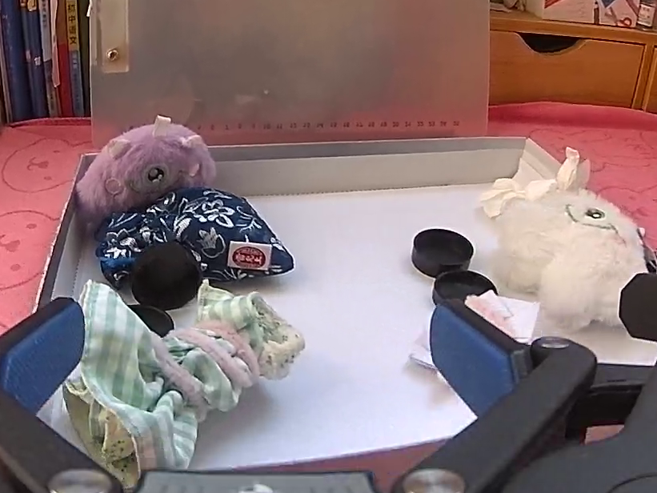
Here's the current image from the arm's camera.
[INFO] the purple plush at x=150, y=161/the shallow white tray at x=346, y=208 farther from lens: The shallow white tray.
